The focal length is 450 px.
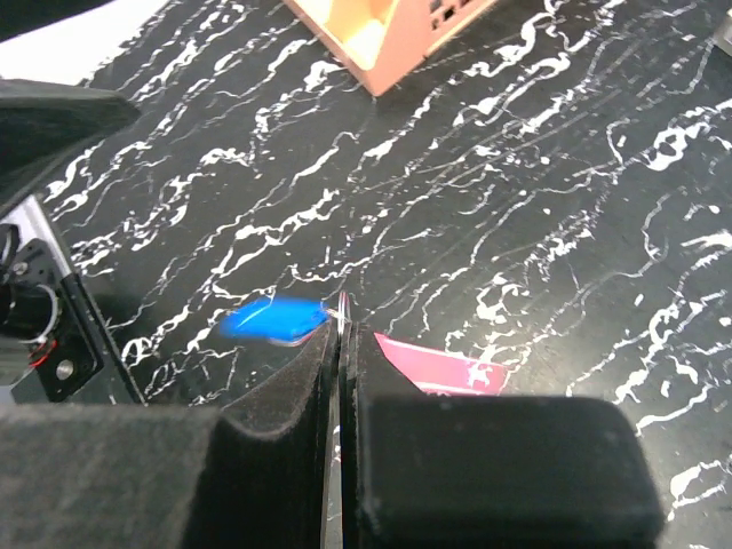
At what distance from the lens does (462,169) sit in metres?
0.420

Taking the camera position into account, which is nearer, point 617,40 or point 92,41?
point 617,40

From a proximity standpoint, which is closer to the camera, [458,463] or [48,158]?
[458,463]

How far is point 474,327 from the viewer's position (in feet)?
1.253

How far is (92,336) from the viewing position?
0.485 meters

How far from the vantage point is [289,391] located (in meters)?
0.087

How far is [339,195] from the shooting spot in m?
0.447

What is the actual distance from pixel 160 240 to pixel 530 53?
42.7 centimetres

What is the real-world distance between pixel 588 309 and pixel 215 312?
1.126 feet

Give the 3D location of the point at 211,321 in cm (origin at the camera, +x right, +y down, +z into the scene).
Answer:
(-15.6, 4.3, 45.0)

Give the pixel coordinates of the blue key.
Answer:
(271, 319)

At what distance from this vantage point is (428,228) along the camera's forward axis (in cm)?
41.4

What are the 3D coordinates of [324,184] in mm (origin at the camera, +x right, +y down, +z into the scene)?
(-43, -95, 455)

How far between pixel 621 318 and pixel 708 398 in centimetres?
7.9

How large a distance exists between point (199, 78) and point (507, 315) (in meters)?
0.448

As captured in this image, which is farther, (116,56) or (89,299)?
(116,56)

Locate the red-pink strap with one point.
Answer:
[440, 368]

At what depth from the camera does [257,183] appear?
47.6 cm

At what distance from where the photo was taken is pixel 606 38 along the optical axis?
0.415 meters
